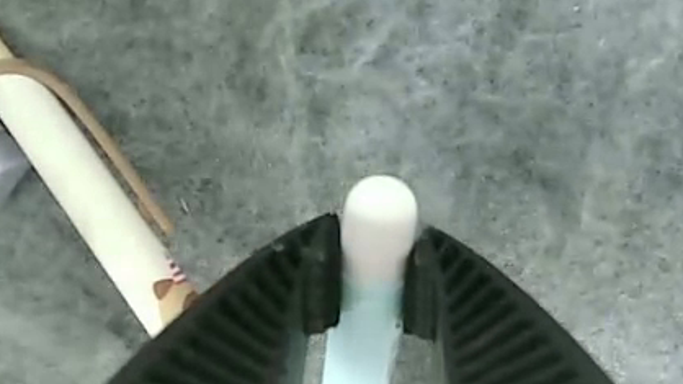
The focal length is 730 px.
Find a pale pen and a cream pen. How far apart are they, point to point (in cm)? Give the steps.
Pale pen: at (378, 206), depth ~ 12.6 cm
Cream pen: at (74, 164), depth ~ 14.0 cm
Offset across the image ~ 5.9 cm
Depth offset = 14.0 - 12.6 = 1.4 cm
Total distance = sqrt(offset across the image**2 + depth offset**2) = sqrt(5.9**2 + 1.4**2) = 6.1 cm
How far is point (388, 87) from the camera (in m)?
0.152
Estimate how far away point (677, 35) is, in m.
0.151
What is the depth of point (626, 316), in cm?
16.2
